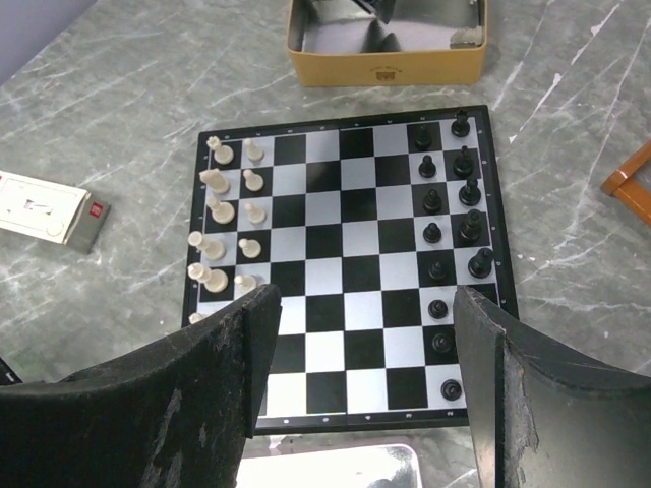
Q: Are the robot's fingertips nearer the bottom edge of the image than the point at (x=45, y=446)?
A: no
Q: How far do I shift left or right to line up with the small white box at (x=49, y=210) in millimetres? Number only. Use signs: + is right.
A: -302
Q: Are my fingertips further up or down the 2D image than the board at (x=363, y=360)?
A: up
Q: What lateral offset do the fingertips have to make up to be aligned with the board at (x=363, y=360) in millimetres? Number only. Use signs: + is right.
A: -10
